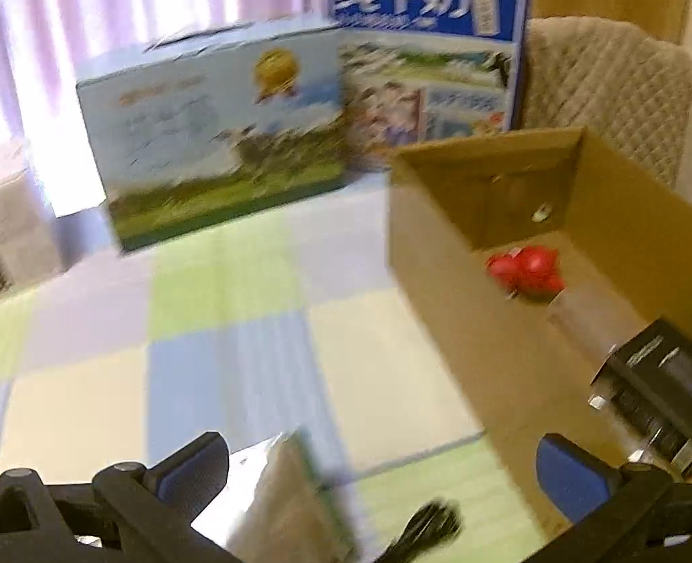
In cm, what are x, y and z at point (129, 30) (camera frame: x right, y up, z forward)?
(-61.2, 70.4, 117.8)

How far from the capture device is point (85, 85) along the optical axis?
39.4cm

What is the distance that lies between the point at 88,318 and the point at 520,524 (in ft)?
1.386

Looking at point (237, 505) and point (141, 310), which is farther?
point (141, 310)

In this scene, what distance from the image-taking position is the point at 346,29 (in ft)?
1.700

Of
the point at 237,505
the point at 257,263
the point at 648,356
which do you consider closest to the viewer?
the point at 237,505

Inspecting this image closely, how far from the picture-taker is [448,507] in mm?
288

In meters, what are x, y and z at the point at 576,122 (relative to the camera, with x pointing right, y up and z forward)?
(0.341, 0.244, 0.669)

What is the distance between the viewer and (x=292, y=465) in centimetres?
26.4

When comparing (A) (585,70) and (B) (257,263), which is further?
(A) (585,70)

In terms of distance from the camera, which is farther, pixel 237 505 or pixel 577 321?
pixel 577 321

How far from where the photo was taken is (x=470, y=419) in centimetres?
35.3

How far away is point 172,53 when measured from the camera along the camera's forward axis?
16.94 inches

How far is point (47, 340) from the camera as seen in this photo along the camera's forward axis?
427mm

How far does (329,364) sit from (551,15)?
598 millimetres

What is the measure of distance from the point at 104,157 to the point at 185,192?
0.099 metres

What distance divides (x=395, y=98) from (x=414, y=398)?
14.12 inches

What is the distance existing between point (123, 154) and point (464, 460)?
41.5cm

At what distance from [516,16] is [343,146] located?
10.53 inches

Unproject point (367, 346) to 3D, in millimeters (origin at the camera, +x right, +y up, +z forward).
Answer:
(18, -53, 412)

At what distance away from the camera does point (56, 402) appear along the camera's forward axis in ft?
1.221

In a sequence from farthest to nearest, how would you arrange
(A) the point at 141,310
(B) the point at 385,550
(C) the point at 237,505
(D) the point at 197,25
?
1. (D) the point at 197,25
2. (A) the point at 141,310
3. (B) the point at 385,550
4. (C) the point at 237,505

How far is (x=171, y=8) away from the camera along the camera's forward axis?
3.855 feet
